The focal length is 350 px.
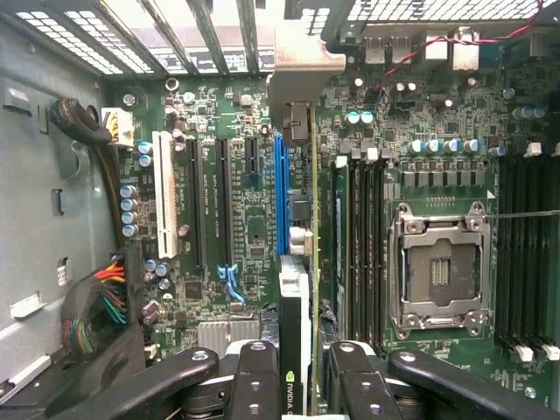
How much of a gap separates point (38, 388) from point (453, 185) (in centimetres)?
27.2

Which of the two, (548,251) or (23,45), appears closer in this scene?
(23,45)

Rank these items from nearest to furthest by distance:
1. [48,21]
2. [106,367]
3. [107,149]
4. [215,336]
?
[48,21]
[106,367]
[107,149]
[215,336]

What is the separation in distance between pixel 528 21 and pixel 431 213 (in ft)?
0.430

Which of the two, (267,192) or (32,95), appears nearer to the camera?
(32,95)

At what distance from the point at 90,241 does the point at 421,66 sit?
0.800ft

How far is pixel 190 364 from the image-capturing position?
93 millimetres

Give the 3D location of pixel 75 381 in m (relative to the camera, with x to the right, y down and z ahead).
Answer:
(-0.093, 0.077, 0.156)

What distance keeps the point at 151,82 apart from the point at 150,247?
0.378ft

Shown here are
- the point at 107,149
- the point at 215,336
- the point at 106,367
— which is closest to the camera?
the point at 106,367

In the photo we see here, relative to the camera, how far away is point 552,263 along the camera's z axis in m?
0.257

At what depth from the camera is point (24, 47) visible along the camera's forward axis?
162mm

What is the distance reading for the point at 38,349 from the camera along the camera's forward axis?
0.166 metres

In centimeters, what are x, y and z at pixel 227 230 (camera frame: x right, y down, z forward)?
(-3.6, 1.2, 24.1)

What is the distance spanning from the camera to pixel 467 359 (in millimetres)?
263

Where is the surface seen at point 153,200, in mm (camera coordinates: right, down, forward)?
(-90, -9, 245)

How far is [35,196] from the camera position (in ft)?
0.553

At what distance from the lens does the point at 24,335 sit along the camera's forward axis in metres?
0.157

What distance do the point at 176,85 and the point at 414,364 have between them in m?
0.223

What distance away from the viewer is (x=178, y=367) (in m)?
0.092

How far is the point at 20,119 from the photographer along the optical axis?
0.160 meters

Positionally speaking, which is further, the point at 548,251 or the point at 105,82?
the point at 548,251

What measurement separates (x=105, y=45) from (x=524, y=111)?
27.1 centimetres
